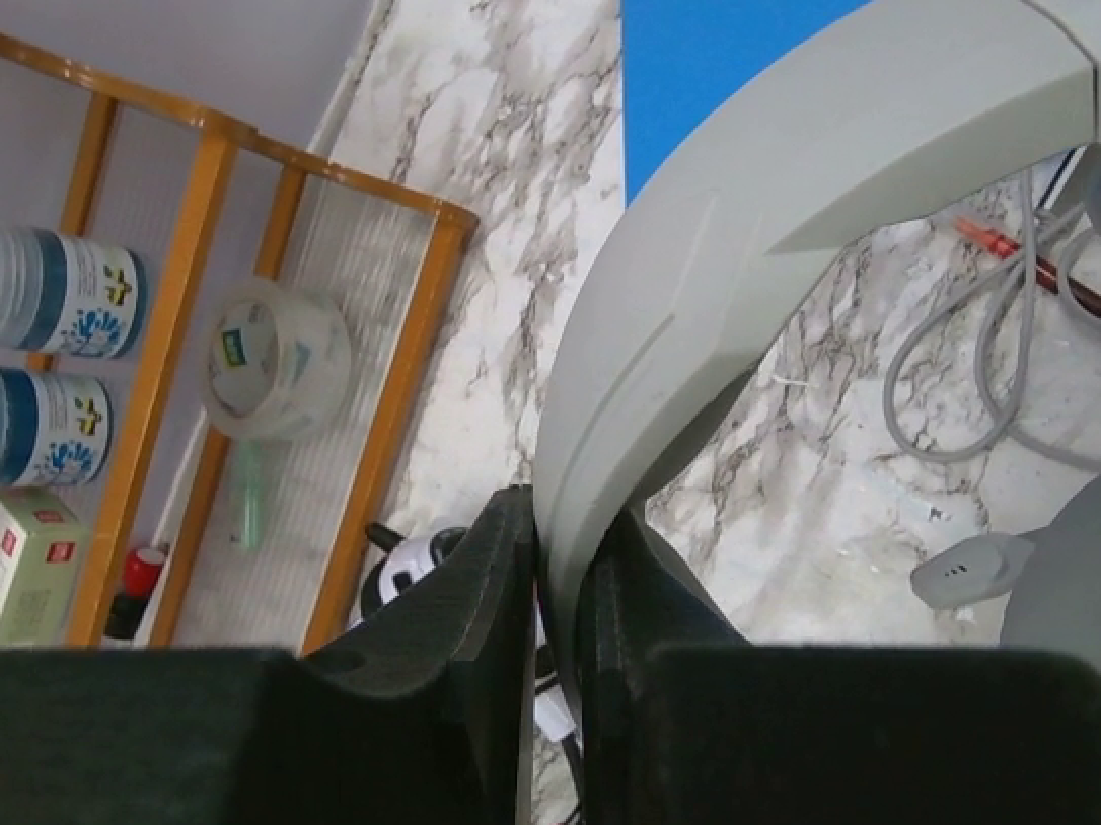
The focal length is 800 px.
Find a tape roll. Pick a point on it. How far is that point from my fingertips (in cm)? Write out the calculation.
Where the fingertips would meet: pixel (567, 512), depth ~ 14.9 cm
Tape roll: pixel (274, 359), depth ~ 52.4 cm
Forward = object depth - fingertip depth = 52.4 - 14.9 = 37.5 cm
Right of the fingertips ~ -21.1 cm
Down from the fingertips ~ -5.3 cm
Total distance = sqrt(forward**2 + right**2 + down**2) = sqrt(37.5**2 + (-21.1)**2 + (-5.3)**2) = 43.4 cm
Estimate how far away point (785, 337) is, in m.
0.407
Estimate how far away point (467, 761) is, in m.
0.050
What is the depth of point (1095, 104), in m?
0.081
